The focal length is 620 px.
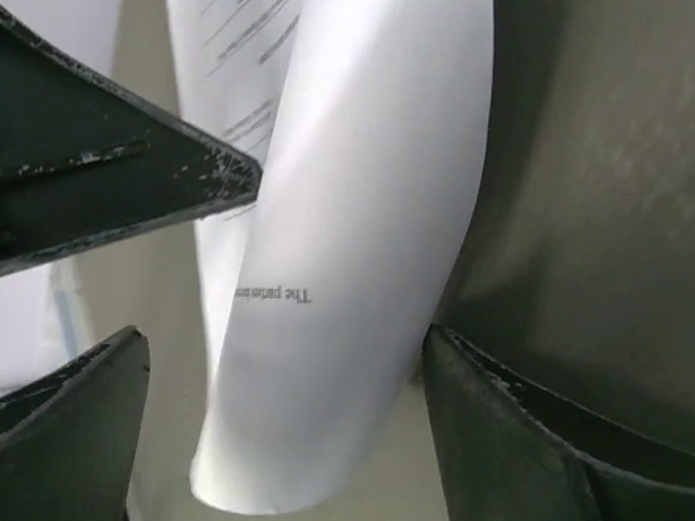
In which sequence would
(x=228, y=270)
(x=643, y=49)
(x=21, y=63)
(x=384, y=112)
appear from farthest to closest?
(x=228, y=270) > (x=21, y=63) > (x=384, y=112) > (x=643, y=49)

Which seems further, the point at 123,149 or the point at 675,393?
the point at 123,149

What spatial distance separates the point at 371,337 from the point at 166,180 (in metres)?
0.076

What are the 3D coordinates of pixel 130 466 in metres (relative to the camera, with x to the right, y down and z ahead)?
(-0.046, 0.044, 0.128)

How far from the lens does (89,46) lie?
1.375 ft

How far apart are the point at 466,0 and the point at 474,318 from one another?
6.6cm

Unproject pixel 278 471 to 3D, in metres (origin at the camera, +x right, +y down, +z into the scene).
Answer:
(-0.016, 0.048, 0.140)

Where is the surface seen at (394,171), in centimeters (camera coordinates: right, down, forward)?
(0.9, -1.8, 12.6)

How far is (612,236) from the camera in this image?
110 millimetres

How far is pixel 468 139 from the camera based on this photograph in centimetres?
12.6

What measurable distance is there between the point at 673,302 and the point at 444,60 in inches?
2.34

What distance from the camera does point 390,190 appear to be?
127 mm

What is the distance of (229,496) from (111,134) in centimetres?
9.8

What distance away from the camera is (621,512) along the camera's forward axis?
0.063m

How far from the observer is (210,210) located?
17.6 cm

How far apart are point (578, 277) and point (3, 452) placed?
97 mm

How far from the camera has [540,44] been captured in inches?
4.67

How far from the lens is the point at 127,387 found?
0.125m

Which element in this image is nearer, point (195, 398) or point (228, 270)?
point (228, 270)

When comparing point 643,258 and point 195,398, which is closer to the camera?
point 643,258

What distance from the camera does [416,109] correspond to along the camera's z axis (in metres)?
0.123

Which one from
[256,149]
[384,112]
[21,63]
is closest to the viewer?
[384,112]
